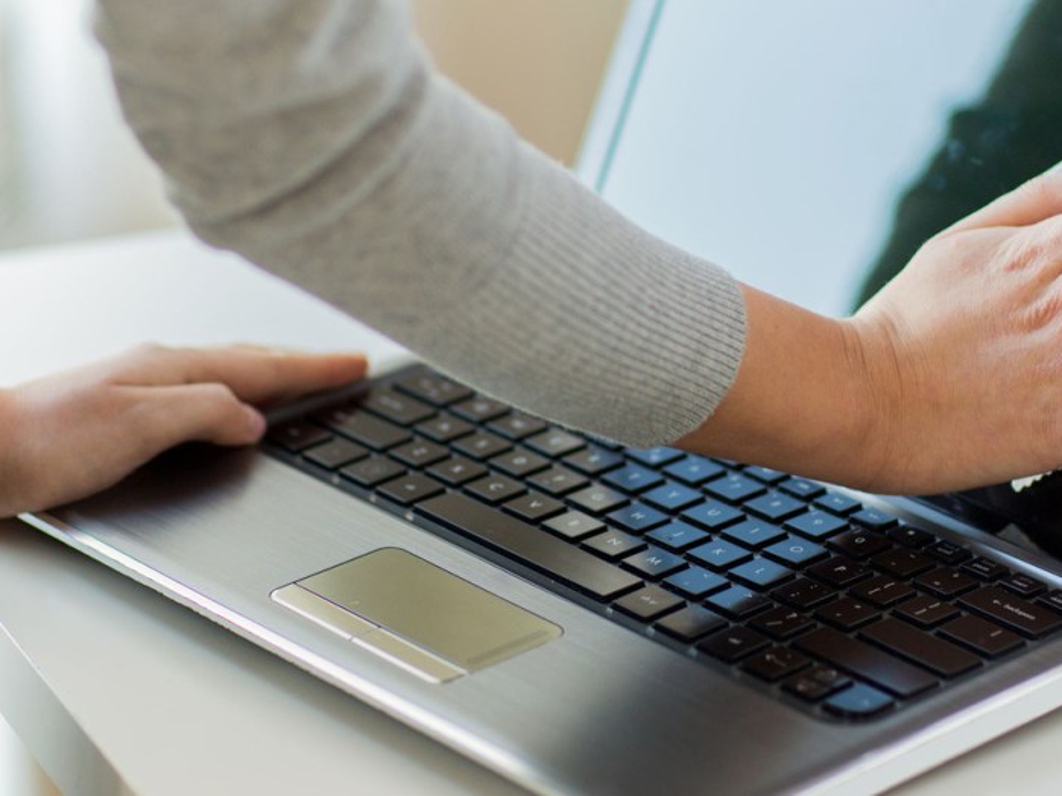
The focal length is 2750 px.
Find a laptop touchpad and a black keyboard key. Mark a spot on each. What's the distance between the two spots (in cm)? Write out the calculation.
Laptop touchpad: at (415, 614), depth ≈ 92.2 cm
Black keyboard key: at (527, 544), depth ≈ 97.3 cm
Difference across the image ≈ 4.1 cm
Depth difference = 97.3 - 92.2 = 5.1 cm
Distance = √(difference across the image² + depth difference²) = √(4.1² + 5.1²) = 6.5 cm
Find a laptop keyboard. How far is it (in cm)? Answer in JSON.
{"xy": [689, 549], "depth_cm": 97.0}
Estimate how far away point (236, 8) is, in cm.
75.2
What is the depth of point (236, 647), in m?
0.932
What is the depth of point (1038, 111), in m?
1.053
